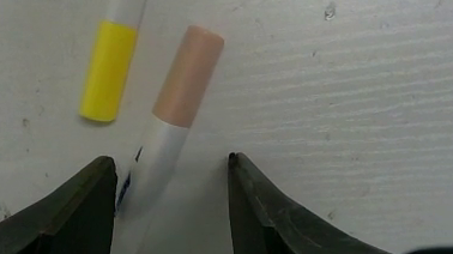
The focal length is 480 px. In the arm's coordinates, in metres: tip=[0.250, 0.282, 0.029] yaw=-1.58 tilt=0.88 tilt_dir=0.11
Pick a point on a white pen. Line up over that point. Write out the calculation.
White pen: pixel (144, 183)
Going straight down, the gripper lands at: (172, 164)
Offset right in the picture ≈ -0.009 m
Offset up in the picture ≈ -0.006 m
Picture right, in the arm's axes = (cos(yaw), sin(yaw)) = (cos(-1.58), sin(-1.58)) = (-0.009, -1.000)
Picture up, in the arm's axes = (-sin(yaw), cos(yaw)) = (1.000, -0.009)
Move = offset right × picture right + offset up × picture up = -0.009 × (-0.009, -1.000) + (-0.006) × (1.000, -0.009) = (-0.006, 0.009) m
New position = tip + move = (0.250, 0.282) + (-0.006, 0.009) = (0.244, 0.291) m
Distance to move = √((-0.006)² + 0.009²) = 0.011 m
Lined up already (within 0.02 m)? 0.011 < 0.02, so yes
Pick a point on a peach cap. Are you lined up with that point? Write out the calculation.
Peach cap: pixel (200, 49)
Going straight down, the gripper lands at: (172, 164)
Offset right in the picture ≈ 0.010 m
Offset up in the picture ≈ 0.036 m
Picture right, in the arm's axes = (cos(yaw), sin(yaw)) = (cos(-1.58), sin(-1.58)) = (-0.009, -1.000)
Picture up, in the arm's axes = (-sin(yaw), cos(yaw)) = (1.000, -0.009)
Move = offset right × picture right + offset up × picture up = 0.010 × (-0.009, -1.000) + 0.036 × (1.000, -0.009) = (0.036, -0.010) m
New position = tip + move = (0.250, 0.282) + (0.036, -0.010) = (0.286, 0.272) m
Distance to move = √(0.036² + (-0.010)²) = 0.037 m
Lined up (within 0.02 m)? 0.037 ≥ 0.02, so no
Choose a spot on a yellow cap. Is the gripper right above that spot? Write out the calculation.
Yellow cap: pixel (115, 43)
Going straight down, the gripper lands at: (172, 164)
Offset right in the picture ≈ -0.016 m
Offset up in the picture ≈ 0.038 m
Picture right, in the arm's axes = (cos(yaw), sin(yaw)) = (cos(-1.58), sin(-1.58)) = (-0.009, -1.000)
Picture up, in the arm's axes = (-sin(yaw), cos(yaw)) = (1.000, -0.009)
Move = offset right × picture right + offset up × picture up = -0.016 × (-0.009, -1.000) + 0.038 × (1.000, -0.009) = (0.038, 0.016) m
New position = tip + move = (0.250, 0.282) + (0.038, 0.016) = (0.288, 0.298) m
Distance to move = √(0.038² + 0.016²) = 0.041 m
Lined up (within 0.02 m)? 0.041 ≥ 0.02, so no
